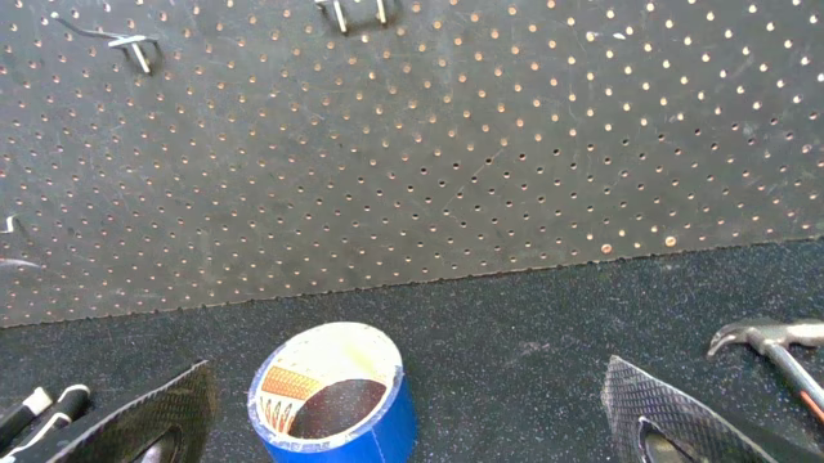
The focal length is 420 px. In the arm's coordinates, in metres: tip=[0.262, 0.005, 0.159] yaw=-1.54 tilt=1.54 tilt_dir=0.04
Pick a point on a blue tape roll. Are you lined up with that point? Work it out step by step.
Blue tape roll: pixel (334, 401)
Spot straight below the gripper: below the image
Offset right in the image ≈ -0.079 m
Offset up in the image ≈ 0.113 m
Image right, in the arm's axes = (cos(yaw), sin(yaw)) = (cos(-1.54), sin(-1.54)) = (0.031, -1.000)
Image up, in the arm's axes = (-sin(yaw), cos(yaw)) = (1.000, 0.031)
Move = offset right × image right + offset up × image up = -0.079 × (0.031, -1.000) + 0.113 × (1.000, 0.031) = (0.111, 0.083) m
New position = tip + move = (0.262, 0.005) + (0.111, 0.083) = (0.373, 0.088) m
Length of the move = √(0.111² + 0.083²) = 0.139 m
Lined up (within 0.02 m)? 0.139 ≥ 0.02, so no
